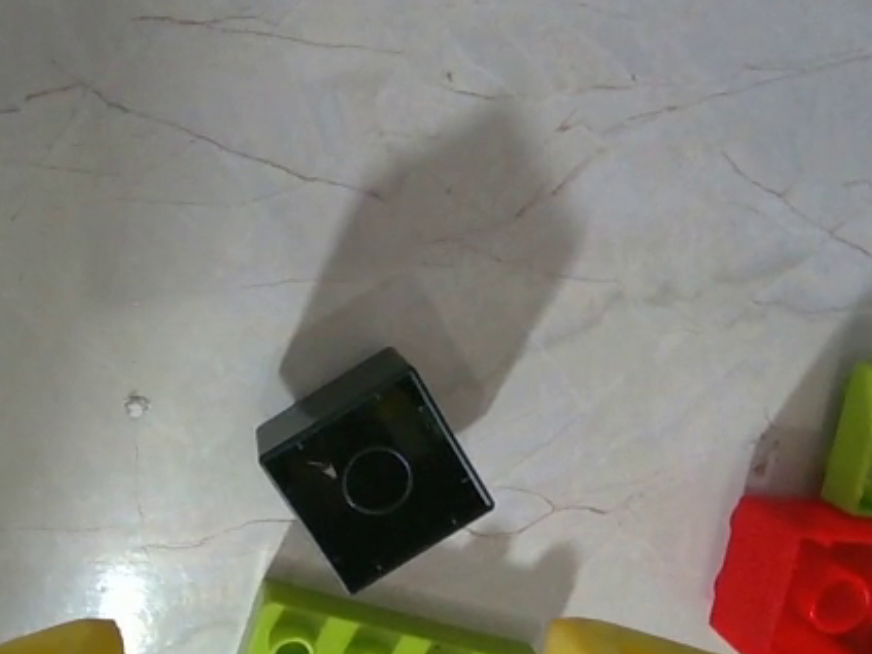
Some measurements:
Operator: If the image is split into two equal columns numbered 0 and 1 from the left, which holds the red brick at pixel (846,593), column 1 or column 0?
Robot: column 1
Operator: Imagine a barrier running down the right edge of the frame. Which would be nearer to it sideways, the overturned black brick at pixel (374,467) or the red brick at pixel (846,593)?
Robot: the red brick
